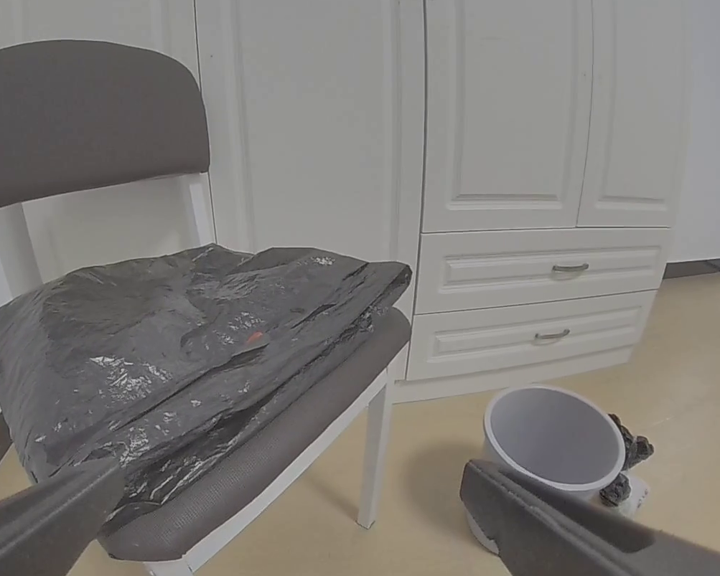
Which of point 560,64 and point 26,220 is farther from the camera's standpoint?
point 560,64

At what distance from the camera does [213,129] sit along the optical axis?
0.580 metres

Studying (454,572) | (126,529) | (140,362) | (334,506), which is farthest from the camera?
(334,506)

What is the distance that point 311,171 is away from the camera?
0.652 meters

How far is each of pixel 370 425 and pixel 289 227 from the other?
383mm

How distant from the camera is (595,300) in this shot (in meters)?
0.935

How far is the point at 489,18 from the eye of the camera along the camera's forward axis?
0.602 metres

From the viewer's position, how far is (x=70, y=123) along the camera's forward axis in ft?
1.158

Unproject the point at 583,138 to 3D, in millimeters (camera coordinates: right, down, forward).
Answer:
(504, -321, 744)

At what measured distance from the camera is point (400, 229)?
2.413ft

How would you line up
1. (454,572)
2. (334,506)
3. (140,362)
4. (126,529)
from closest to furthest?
1. (126,529)
2. (140,362)
3. (454,572)
4. (334,506)

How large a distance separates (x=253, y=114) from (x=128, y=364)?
49.4cm

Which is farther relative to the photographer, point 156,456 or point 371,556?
point 371,556

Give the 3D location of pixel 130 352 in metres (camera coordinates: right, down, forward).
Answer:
(-0.185, 0.054, 0.264)

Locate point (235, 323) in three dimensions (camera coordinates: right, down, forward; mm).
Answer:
(-116, 34, 337)

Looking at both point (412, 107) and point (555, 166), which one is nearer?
point (412, 107)

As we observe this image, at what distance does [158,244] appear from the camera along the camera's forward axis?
0.635m

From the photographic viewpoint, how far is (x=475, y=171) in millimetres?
721

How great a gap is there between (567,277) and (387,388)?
636 millimetres

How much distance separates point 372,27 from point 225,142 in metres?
0.329

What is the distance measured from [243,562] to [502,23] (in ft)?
3.543

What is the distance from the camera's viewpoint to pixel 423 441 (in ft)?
2.711

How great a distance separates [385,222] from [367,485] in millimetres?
473
